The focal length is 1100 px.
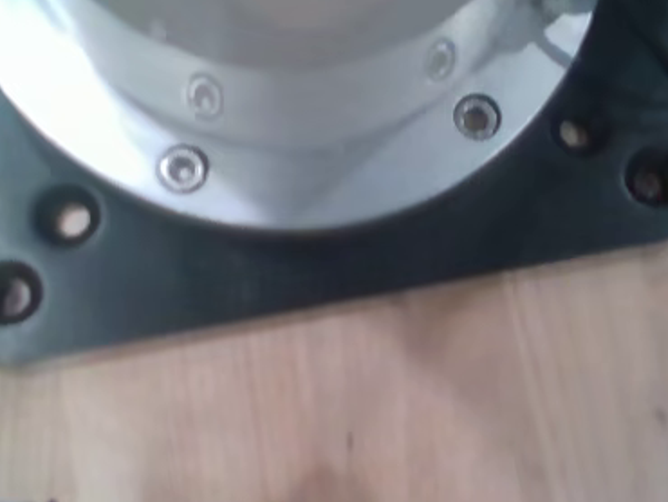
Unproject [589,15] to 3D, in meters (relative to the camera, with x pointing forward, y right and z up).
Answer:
(0.204, 0.048, 0.044)

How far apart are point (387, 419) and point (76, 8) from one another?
9.1 centimetres

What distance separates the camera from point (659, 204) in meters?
0.211

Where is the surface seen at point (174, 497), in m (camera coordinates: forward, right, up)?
(0.202, -0.029, -0.045)

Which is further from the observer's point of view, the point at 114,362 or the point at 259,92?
the point at 114,362

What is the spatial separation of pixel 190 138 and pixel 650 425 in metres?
0.101

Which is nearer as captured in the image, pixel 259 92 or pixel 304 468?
pixel 259 92

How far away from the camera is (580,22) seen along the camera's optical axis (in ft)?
0.667

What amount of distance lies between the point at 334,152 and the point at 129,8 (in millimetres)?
54

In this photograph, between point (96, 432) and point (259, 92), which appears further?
point (96, 432)

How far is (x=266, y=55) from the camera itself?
16.0 centimetres

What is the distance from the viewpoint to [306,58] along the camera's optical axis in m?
0.164

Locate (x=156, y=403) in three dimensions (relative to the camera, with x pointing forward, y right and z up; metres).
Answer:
(0.205, -0.032, -0.028)

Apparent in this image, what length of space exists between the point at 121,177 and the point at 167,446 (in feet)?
0.163

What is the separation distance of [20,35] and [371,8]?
0.079 metres

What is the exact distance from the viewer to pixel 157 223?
0.206 m

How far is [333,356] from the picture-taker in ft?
0.680

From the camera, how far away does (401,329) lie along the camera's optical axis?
0.209 metres

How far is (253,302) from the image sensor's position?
0.204m

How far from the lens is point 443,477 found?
205 millimetres
